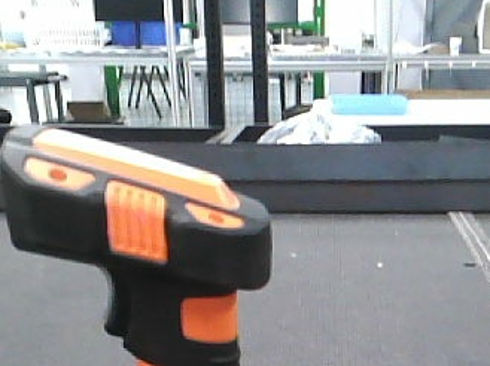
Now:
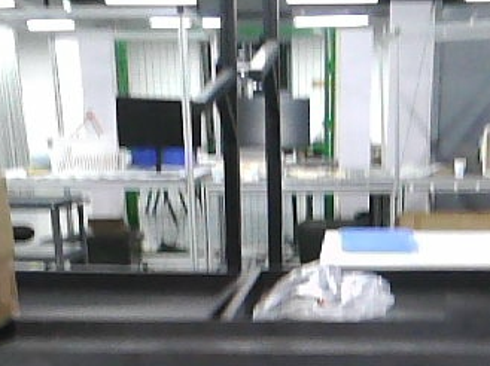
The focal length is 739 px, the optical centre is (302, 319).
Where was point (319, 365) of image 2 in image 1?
[304, 166]
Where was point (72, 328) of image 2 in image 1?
hidden
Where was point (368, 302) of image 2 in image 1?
hidden
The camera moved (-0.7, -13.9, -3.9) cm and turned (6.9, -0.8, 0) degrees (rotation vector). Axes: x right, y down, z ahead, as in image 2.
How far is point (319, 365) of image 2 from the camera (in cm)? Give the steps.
In image 1: (304, 166)
Lens distortion: small
With the camera's turn undone = (304, 166) rotated by (-6.9, 0.8, 0) degrees = (314, 257)
Parallax in y = 257 - 365 = -108 px
Pixels from centre = 257 - 319 = -62 px
Depth = (focal length * move down - pixels from centre * move ahead) / parallax = (739 * (-13.9) - (-62) * (-3.9)) / (-108) = (-10272.1 - 241.8) / (-108) = -10513.9 / (-108) = 97.4 cm
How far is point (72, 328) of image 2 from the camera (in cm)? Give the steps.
In image 1: hidden, so can't triangulate
Estimated depth ≈ 125.5 cm
